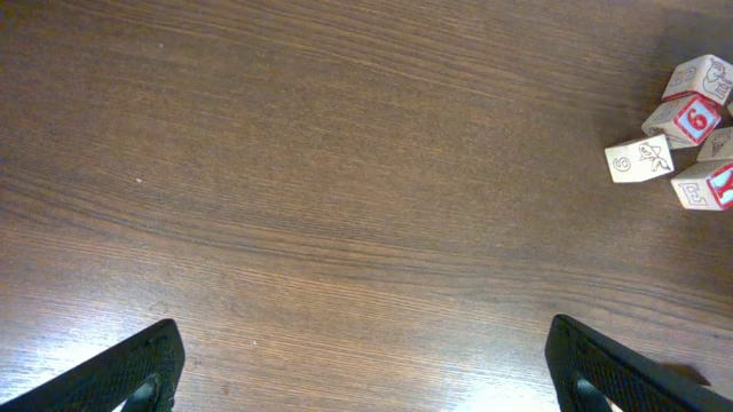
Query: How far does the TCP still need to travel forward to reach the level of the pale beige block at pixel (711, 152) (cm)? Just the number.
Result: 23.1
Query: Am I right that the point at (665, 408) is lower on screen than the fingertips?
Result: yep
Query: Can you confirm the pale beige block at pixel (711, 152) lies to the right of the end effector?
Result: yep
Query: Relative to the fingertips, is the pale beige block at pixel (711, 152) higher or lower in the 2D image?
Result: higher
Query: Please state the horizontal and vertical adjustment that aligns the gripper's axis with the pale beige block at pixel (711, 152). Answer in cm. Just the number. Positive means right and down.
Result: (29.2, 2.4)
